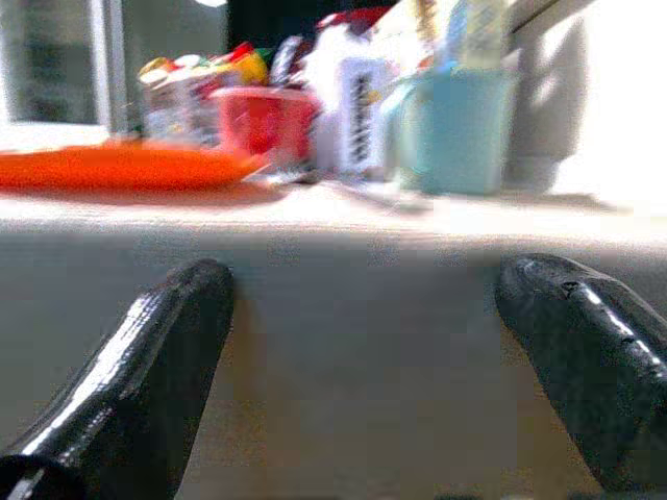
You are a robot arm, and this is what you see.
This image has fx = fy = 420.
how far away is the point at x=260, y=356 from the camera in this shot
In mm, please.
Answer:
102
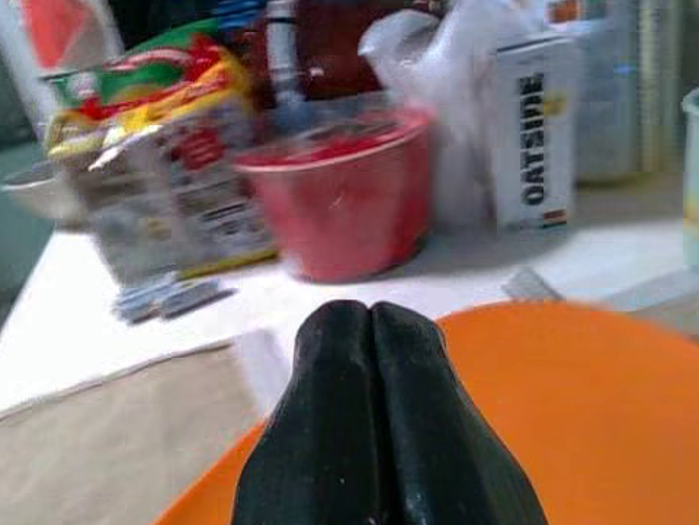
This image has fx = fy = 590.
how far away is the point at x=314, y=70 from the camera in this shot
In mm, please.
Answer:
443
